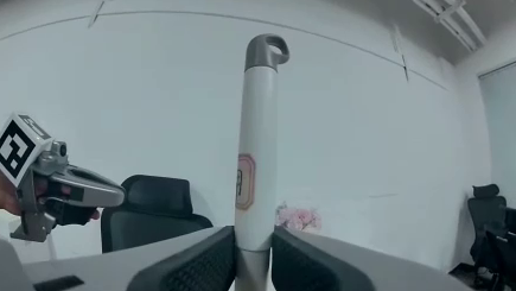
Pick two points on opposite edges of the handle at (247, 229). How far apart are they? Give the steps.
Physical size ≈ 2.1 cm
Edge pixels: (234, 228), (272, 231)
Apparent size = √((272 - 234)² + (231 - 228)²) = 38 px
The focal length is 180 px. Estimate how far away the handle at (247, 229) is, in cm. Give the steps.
Distance = focal length × physical size / apparent size = 180 × 2.1 / 38 = 9.9 cm
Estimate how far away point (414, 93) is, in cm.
124.1
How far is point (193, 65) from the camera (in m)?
0.905
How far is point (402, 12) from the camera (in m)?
1.463
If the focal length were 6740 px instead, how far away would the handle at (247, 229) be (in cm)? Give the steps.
Distance = focal length × physical size / apparent size = 6740 × 2.1 / 38 = 372.5 cm
